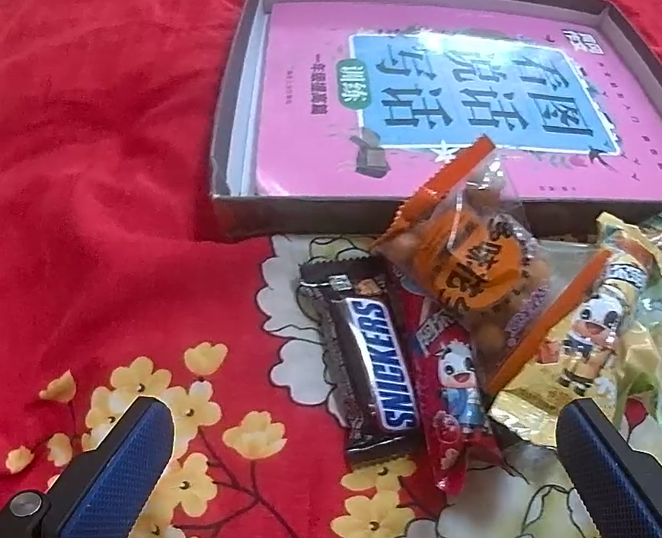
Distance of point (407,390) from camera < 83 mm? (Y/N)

N.

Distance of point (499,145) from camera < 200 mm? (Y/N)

N.

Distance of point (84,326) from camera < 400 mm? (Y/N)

Y.

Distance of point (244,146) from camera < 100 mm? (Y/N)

N.

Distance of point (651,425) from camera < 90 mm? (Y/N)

N.

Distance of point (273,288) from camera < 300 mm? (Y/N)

Y.

